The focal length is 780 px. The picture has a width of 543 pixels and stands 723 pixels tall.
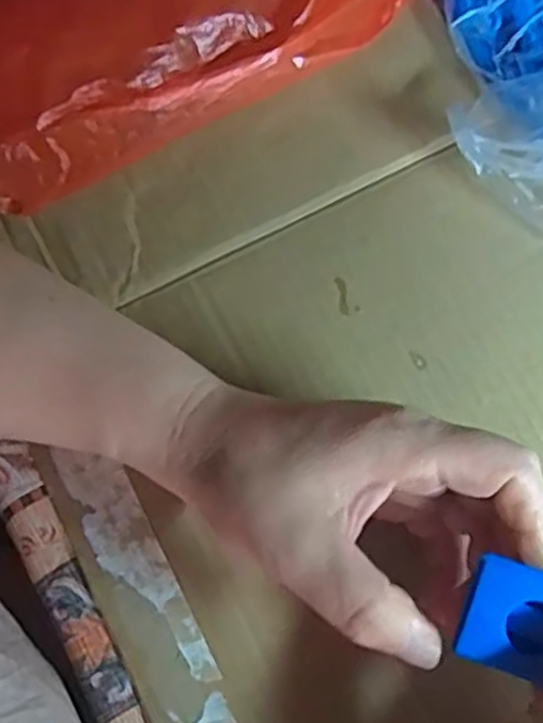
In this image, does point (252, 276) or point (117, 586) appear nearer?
point (117, 586)

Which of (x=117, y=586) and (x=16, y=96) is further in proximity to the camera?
(x=16, y=96)

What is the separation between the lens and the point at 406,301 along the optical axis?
0.33 meters

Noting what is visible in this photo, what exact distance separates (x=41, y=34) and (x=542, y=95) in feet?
0.69

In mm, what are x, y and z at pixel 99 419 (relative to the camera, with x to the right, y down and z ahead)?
(-57, 21, 268)

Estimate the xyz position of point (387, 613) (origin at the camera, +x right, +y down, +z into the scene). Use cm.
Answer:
(3.4, 7.5, 22.1)

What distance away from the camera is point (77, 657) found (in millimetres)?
296

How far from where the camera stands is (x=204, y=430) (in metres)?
0.26

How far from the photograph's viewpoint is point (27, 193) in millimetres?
353

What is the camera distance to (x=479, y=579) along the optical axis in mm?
230

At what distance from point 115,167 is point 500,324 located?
178 millimetres

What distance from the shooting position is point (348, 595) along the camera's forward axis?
22.0cm

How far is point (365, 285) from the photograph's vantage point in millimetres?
334

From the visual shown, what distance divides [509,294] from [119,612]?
0.20 metres

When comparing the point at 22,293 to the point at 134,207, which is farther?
the point at 134,207

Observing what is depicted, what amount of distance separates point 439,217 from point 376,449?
144 mm

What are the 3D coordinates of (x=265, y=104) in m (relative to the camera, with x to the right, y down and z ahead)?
(-0.001, -0.113, 0.365)

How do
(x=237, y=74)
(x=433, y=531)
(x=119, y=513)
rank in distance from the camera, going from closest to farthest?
(x=433, y=531)
(x=119, y=513)
(x=237, y=74)

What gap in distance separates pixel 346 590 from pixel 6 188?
9.14 inches

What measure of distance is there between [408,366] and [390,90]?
0.427 feet

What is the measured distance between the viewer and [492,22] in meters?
0.36

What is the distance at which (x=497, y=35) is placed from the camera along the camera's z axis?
356 millimetres

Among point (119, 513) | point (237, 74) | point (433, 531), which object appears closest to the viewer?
point (433, 531)
